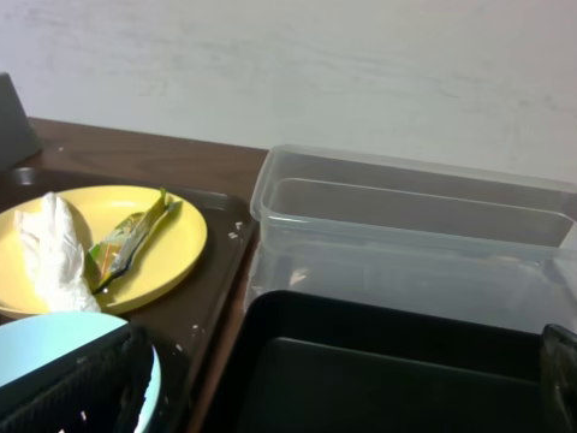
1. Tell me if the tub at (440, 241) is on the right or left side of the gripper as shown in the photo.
right
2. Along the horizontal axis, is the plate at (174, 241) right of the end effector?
no
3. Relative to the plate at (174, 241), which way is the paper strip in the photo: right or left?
left
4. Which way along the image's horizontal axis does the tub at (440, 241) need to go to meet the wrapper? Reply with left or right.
left
